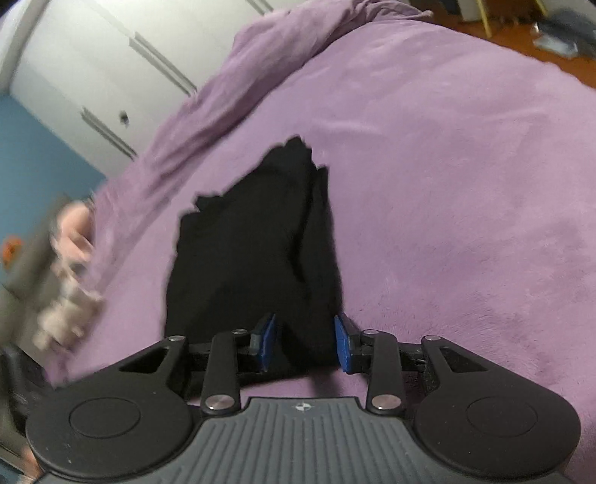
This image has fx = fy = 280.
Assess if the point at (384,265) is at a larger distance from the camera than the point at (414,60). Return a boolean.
false
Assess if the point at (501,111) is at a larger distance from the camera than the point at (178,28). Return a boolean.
false
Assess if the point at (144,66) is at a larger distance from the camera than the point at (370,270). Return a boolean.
true
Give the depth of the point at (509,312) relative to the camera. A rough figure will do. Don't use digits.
eighty-six millimetres
